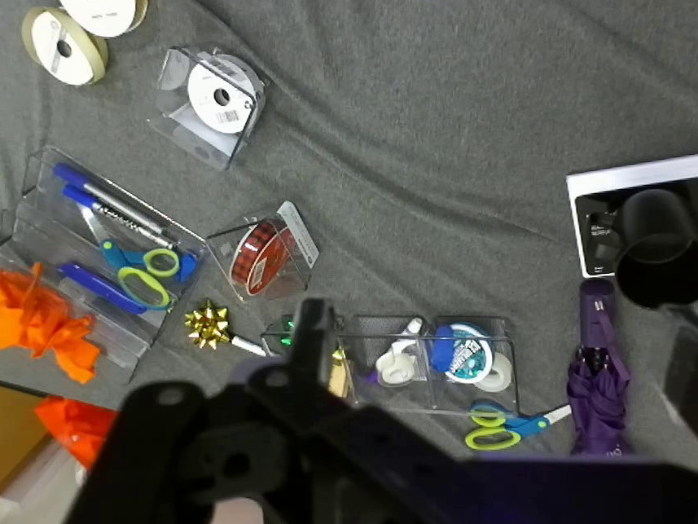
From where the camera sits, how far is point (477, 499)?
7.5cm

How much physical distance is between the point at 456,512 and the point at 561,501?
0.071 feet

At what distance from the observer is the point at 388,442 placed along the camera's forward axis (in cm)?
9.0

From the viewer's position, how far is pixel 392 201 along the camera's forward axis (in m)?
0.710

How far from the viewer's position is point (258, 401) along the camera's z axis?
110 mm

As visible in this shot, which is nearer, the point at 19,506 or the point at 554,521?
the point at 554,521

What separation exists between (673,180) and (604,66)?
0.436 ft

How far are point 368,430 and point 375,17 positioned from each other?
57.8 centimetres

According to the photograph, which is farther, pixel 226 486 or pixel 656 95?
pixel 656 95

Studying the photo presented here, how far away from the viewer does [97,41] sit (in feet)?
2.293

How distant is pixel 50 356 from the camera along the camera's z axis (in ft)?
3.454

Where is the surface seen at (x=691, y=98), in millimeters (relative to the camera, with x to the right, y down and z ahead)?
(326, -156, 547)

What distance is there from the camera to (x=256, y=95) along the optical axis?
0.672 m

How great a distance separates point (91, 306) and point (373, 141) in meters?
0.493

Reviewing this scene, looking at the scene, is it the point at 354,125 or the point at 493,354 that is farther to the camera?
the point at 493,354

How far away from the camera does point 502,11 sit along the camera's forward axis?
1.842ft

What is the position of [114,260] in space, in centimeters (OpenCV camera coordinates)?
(-32.3, -0.2, 85.0)
